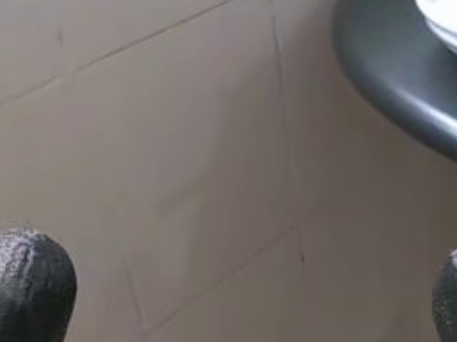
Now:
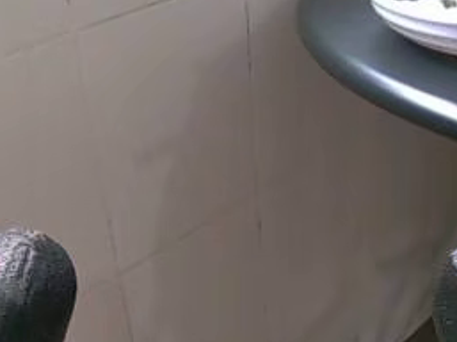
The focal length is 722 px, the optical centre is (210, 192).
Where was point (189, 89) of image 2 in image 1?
[212, 122]
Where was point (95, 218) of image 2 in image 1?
[112, 278]
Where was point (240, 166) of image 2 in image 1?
[277, 199]
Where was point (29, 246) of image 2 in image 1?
on the gripper
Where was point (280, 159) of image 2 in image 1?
[322, 185]
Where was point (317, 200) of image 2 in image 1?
[366, 224]
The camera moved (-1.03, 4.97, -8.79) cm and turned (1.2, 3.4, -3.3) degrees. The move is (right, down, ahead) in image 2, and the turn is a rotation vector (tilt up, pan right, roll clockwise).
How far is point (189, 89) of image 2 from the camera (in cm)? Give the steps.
In image 1: (212, 122)
Lens distortion: small
Corrected for the turn = (212, 122) rotated by (-1.2, -3.4, 3.3) degrees = (173, 136)
Disparity in y = 136 - 89 = 47 px
Pixels from centre = 136 - 192 = -56 px
Depth = (focal length * move down - pixels from centre * move ahead) / disparity = (722 * 4.97 - (-56) * (-8.79)) / 47 = (3588.34 - 492.24) / 47 = 3096.1 / 47 = 65.9 cm
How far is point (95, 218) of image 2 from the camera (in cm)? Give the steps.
In image 1: (112, 278)
Lens distortion: small
Corrected for the turn = (112, 278) rotated by (-1.2, -3.4, 3.3) degrees = (62, 287)
Disparity in y = 287 - 218 = 69 px
Pixels from centre = 287 - 192 = 95 px
Depth = (focal length * move down - pixels from centre * move ahead) / disparity = (722 * 4.97 - 95 * (-8.79)) / 69 = (3588.34 - (-835.05)) / 69 = 4423.39 / 69 = 64.1 cm
